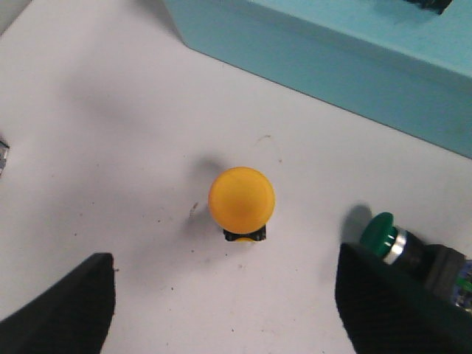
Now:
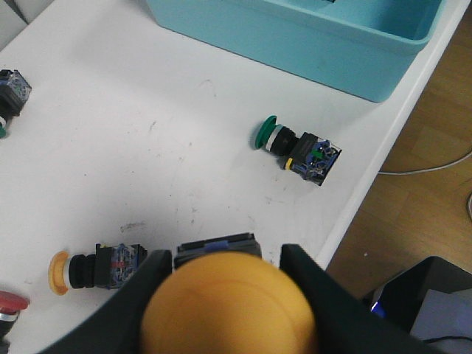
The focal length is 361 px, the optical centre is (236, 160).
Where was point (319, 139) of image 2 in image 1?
[466, 259]
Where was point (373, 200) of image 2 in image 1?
hidden
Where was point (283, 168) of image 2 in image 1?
hidden
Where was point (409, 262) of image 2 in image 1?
hidden
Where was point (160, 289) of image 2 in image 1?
on the gripper
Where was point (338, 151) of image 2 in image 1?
out of view
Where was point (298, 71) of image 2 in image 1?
[406, 128]
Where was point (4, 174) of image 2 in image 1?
out of view
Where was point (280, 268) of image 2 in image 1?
on the gripper
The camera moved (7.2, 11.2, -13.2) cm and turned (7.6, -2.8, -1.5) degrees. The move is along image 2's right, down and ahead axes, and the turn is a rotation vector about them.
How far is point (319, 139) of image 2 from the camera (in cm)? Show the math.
Match in image 1: (466, 259)
Lens distortion: small
With the camera's turn undone = (466, 259) rotated by (-7.6, 2.8, 1.5) degrees = (500, 324)
Disparity in y = 324 - 139 = 185 px
Pixels from centre = 324 - 160 = 164 px
Depth = (focal length * move down - pixels from centre * move ahead) / disparity = (361 * 11.2 - 164 * (-13.2)) / 185 = (4043.2 - (-2164.8)) / 185 = 6208 / 185 = 33.6 cm
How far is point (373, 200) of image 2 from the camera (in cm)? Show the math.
Match in image 1: hidden, so can't triangulate
Depth ≈ 110.0 cm
